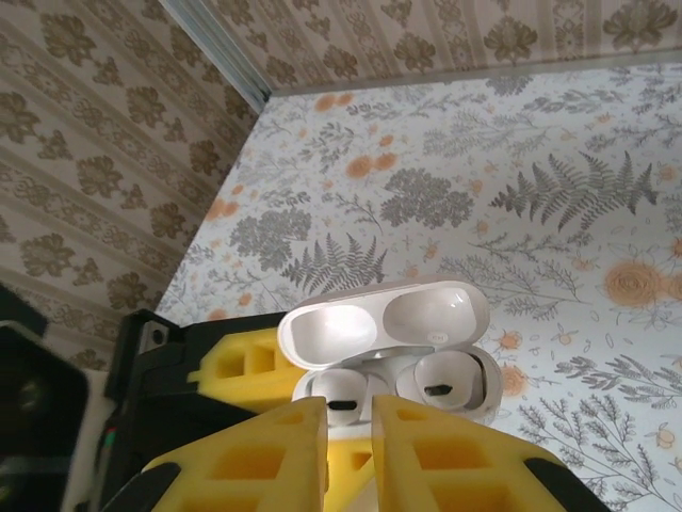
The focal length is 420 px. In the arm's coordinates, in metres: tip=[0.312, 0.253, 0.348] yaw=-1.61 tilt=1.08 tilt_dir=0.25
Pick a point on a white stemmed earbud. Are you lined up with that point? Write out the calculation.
White stemmed earbud: at (342, 386)
Going straight down, the gripper lands at: (533, 486)
Gap right in the image ≈ -0.008 m
Gap up in the image ≈ 0.011 m
Image right, in the arm's axes = (cos(yaw), sin(yaw)) = (cos(-1.61), sin(-1.61)) = (-0.039, -0.999)
Image up, in the arm's axes = (-sin(yaw), cos(yaw)) = (0.999, -0.039)
Move = gap right × image right + gap up × image up = -0.008 × (-0.039, -0.999) + 0.011 × (0.999, -0.039) = (0.011, 0.008) m
New position = tip + move = (0.312, 0.253) + (0.011, 0.008) = (0.323, 0.261) m
Distance to move = √(0.011² + 0.008²) = 0.014 m
Lined up (within 0.02 m)? 0.014 < 0.02, so yes
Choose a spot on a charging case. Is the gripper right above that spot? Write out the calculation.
Charging case: at (375, 330)
Going straight down, the gripper lands at: (533, 486)
Gap right in the image ≈ 0.002 m
Gap up in the image ≈ 0.025 m
Image right, in the arm's axes = (cos(yaw), sin(yaw)) = (cos(-1.61), sin(-1.61)) = (-0.039, -0.999)
Image up, in the arm's axes = (-sin(yaw), cos(yaw)) = (0.999, -0.039)
Move = gap right × image right + gap up × image up = 0.002 × (-0.039, -0.999) + 0.025 × (0.999, -0.039) = (0.025, -0.003) m
New position = tip + move = (0.312, 0.253) + (0.025, -0.003) = (0.337, 0.250) m
Distance to move = √(0.025² + (-0.003)²) = 0.025 m
Lined up (within 0.02 m)? 0.025 ≥ 0.02, so no
